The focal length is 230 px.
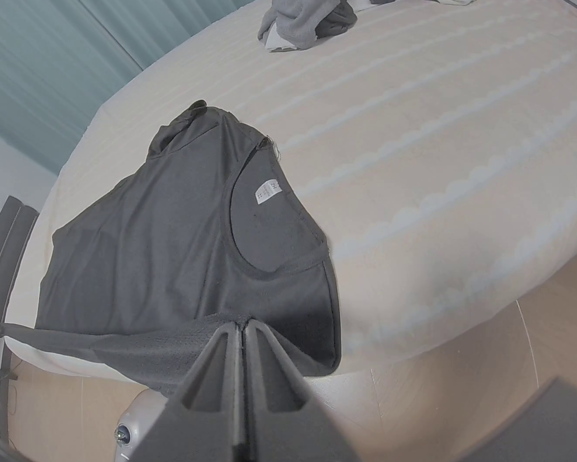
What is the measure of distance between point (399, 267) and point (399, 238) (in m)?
0.025

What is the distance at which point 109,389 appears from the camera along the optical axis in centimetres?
63.1

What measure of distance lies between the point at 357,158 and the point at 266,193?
0.106 meters

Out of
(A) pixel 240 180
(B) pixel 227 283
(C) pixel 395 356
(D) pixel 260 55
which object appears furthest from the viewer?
(D) pixel 260 55

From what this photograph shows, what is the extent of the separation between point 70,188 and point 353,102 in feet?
2.806

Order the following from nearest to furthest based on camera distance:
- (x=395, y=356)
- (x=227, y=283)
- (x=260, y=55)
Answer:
(x=395, y=356) < (x=227, y=283) < (x=260, y=55)

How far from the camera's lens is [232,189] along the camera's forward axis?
0.894 ft

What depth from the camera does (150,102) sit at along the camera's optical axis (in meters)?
0.562

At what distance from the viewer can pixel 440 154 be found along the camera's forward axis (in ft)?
0.677

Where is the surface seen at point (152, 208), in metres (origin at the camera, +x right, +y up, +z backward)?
(-0.209, 0.032, -0.307)

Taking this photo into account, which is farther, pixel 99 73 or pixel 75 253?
pixel 99 73

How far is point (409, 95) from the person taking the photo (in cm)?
24.6

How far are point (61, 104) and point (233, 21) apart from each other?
1644 millimetres

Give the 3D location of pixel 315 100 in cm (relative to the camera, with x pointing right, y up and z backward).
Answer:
(4.5, 18.5, -29.8)

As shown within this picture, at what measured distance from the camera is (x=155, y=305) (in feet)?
0.762

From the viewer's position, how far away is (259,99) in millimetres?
343

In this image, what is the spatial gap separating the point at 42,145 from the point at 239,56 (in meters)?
2.406

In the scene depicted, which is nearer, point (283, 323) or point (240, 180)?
point (283, 323)

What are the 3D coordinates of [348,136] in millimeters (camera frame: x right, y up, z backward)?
(74, 108, -253)

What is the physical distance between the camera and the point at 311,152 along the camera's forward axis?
0.859 ft

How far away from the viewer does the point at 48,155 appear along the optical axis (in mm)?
1379

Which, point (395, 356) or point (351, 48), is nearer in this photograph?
point (395, 356)

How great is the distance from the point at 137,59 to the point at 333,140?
167.8cm
